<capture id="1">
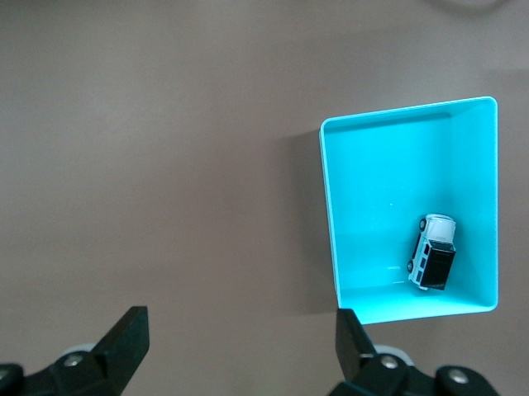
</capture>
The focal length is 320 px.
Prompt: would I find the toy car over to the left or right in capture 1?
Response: Right.

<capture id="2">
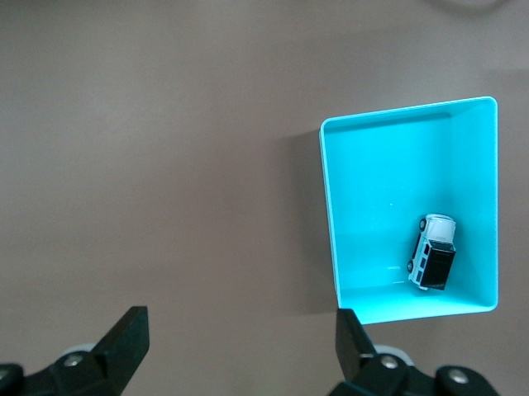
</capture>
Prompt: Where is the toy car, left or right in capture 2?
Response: Right.

